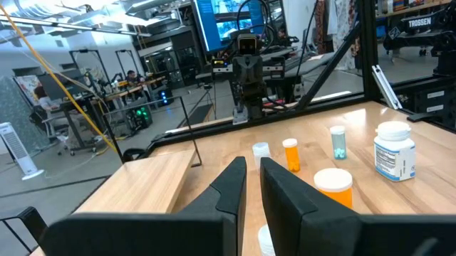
Laterally, the white cap @ (333, 180) lies away from the gripper tips by 11.7 cm to the right.
The remaining forward travel before the fingers are even with the bottle @ (395, 156) is 20.8 cm.
For the fingertips to be even with the white cap @ (333, 180), the arm must advance 14.9 cm.
In the left-right direction, the bottle @ (395, 156) is displaced from the claw by 23.3 cm to the right.
The gripper's vertical error to the white cap @ (333, 180), expressed in its own frame, is 9.9 cm down.
